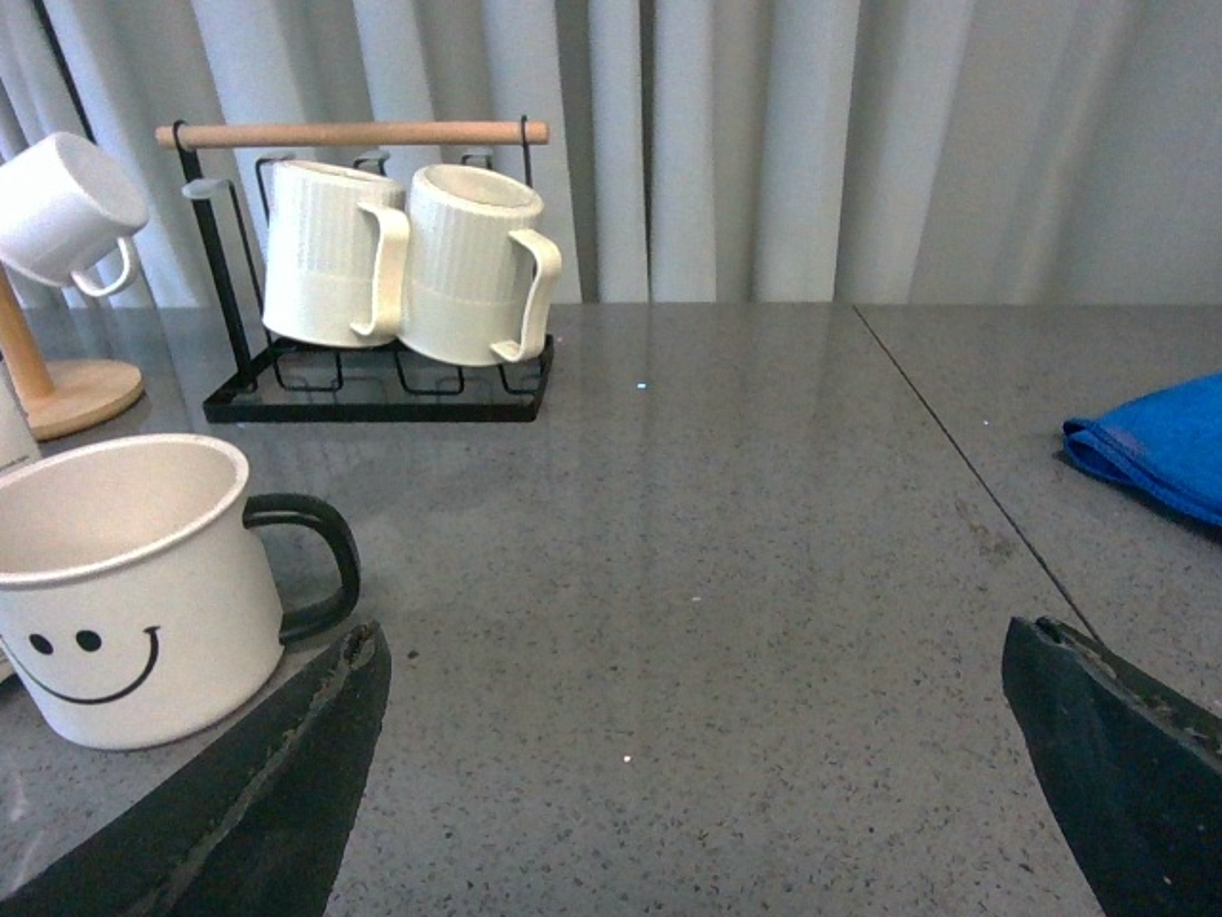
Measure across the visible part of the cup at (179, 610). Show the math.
Physical size ≈ 11.5 cm
Opposite edges: (179, 434), (179, 736)
Size in pixels = 736 - 434 = 302 px
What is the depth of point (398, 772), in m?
0.268
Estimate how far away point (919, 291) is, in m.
0.736
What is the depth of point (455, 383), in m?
0.554
